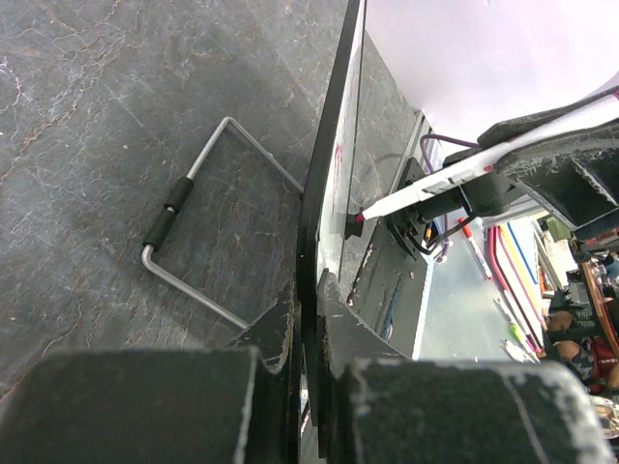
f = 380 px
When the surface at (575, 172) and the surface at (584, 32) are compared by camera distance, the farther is the surface at (584, 32).
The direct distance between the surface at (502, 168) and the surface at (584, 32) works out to 637 mm.
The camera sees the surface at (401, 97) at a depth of 723 mm.
